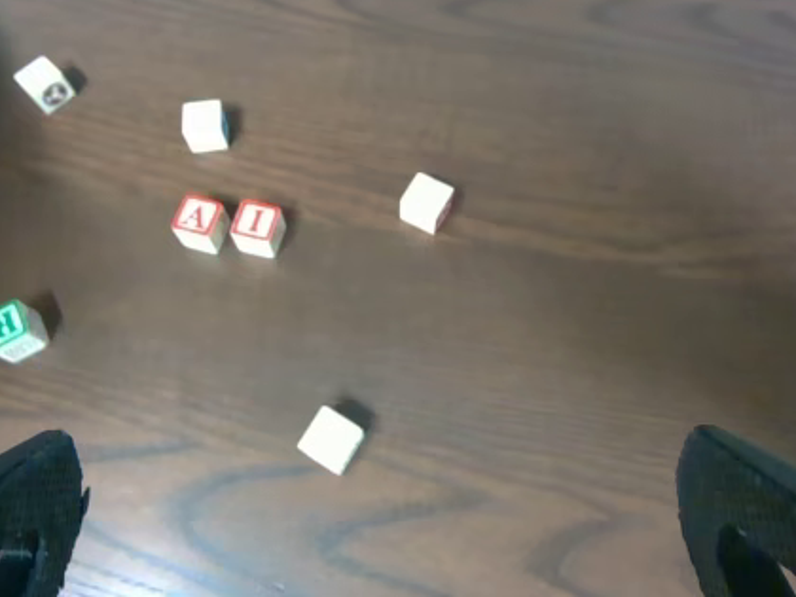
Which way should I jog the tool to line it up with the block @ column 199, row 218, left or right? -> Left.
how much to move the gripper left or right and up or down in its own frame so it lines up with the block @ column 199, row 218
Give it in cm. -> Go 12.8 cm to the left and 9.5 cm down.
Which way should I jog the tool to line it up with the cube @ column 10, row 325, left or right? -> Left.
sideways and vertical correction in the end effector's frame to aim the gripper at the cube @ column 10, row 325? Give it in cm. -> The in-plane displacement from the gripper axis to the cube @ column 10, row 325 amounts to 25.3 cm to the left and 15.2 cm down.
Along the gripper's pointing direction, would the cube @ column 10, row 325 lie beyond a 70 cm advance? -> no
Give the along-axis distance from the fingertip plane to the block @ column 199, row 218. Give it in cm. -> Something like 35.4 cm.
